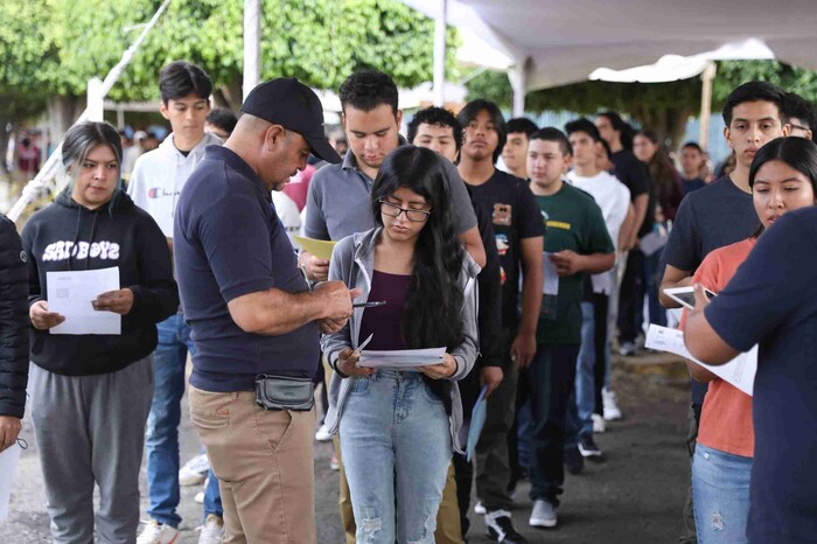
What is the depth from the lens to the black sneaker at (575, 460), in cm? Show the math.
Edge pixels: (571, 446), (577, 474)
Actual size parallel to the image plane ≈ 19.1 cm
Size in the image = √((577 − 571)² + (474 − 446)²) = 29 px
Focal length ≈ 1000 px
Depth = focal length × actual size / size in the image = 1000 × 19.1 / 29 = 658.6 cm
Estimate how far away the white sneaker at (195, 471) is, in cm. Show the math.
Edge pixels: (199, 453), (199, 485)
Actual size parallel to the image plane ≈ 19.4 cm
Size in the image = 485 − 453 = 32 px
Depth = focal length × actual size / size in the image = 1000 × 19.4 / 32 = 606.2 cm
